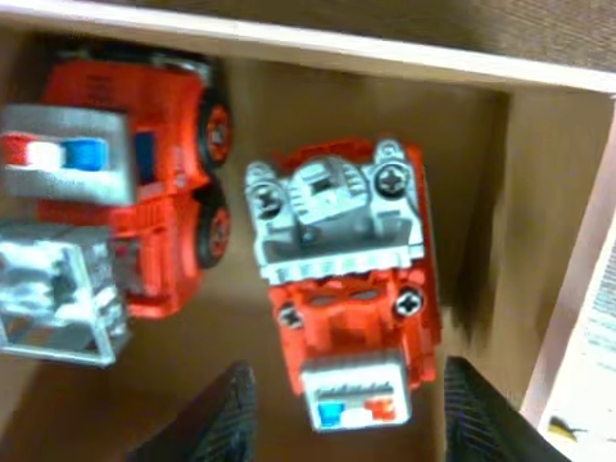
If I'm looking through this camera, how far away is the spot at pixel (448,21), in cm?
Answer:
approx. 16.6 cm
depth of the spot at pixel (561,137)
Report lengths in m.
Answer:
approx. 0.111 m
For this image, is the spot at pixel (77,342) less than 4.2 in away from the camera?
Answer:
no
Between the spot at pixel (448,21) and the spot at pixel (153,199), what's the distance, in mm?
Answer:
approx. 136 mm
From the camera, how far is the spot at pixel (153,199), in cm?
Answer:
approx. 15.1 cm
